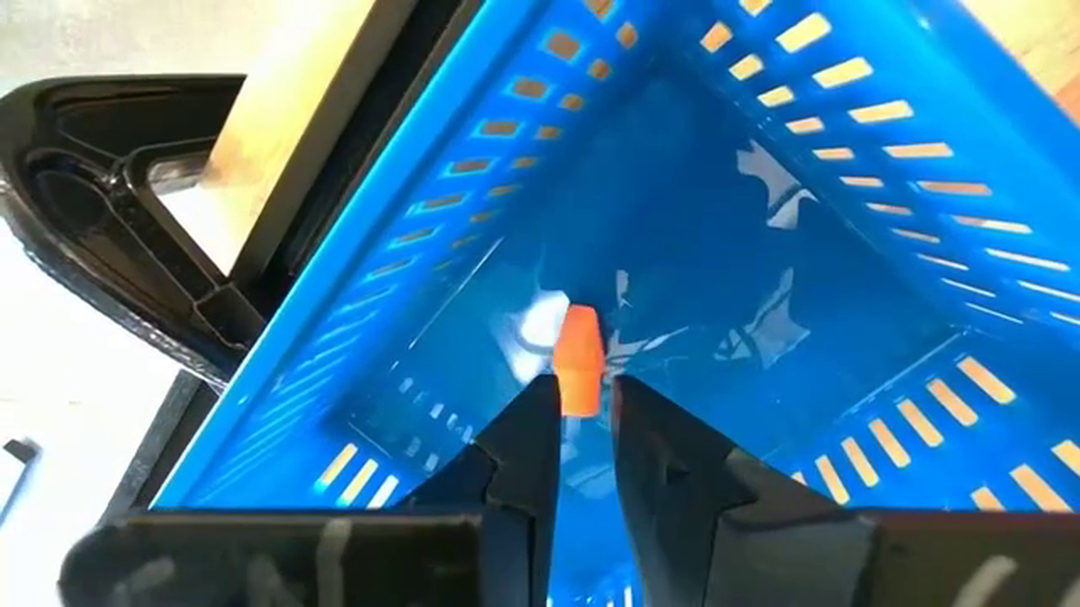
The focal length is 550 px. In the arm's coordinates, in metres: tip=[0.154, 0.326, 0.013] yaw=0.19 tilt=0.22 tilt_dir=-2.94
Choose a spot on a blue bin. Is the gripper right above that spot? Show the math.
Blue bin: pixel (766, 174)
Spot straight below the gripper: (595, 397)
Error right in the picture ≈ 0.030 m
Error up in the picture ≈ 0.043 m
Picture right, in the arm's axes = (cos(yaw), sin(yaw)) = (cos(0.19), sin(0.19)) = (0.982, 0.189)
Picture up, in the arm's axes = (-sin(yaw), cos(yaw)) = (-0.189, 0.982)
Move = error right * picture right + error up * picture up = 0.030 * (0.982, 0.189) + 0.043 * (-0.189, 0.982) = (0.021, 0.048) m
Goal = tip + move = (0.154, 0.326) + (0.021, 0.048) = (0.175, 0.374) m
Length of the move = sqrt(0.021^2 + 0.048^2) = 0.052 m
Lined up (within 0.02 m)? 0.052 >= 0.02, so no
